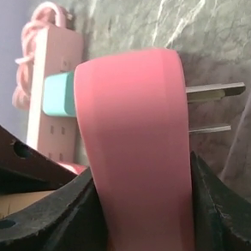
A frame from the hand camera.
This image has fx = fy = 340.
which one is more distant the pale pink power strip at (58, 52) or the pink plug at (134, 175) the pale pink power strip
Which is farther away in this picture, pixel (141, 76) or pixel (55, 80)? pixel (55, 80)
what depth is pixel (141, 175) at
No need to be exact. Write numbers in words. four inches
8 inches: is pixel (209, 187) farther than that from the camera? no
